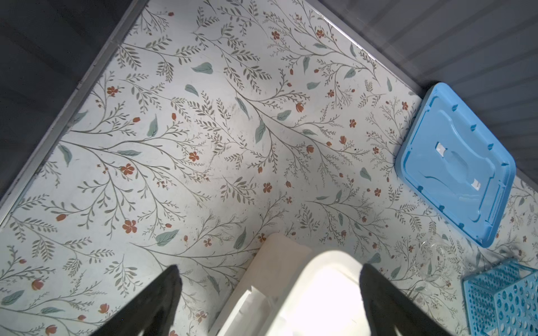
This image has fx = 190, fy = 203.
three-part TCP move to the big white bin at <296, 295> (centimeters; count right and down and forward as positive): (+2.3, +6.6, +3.1)
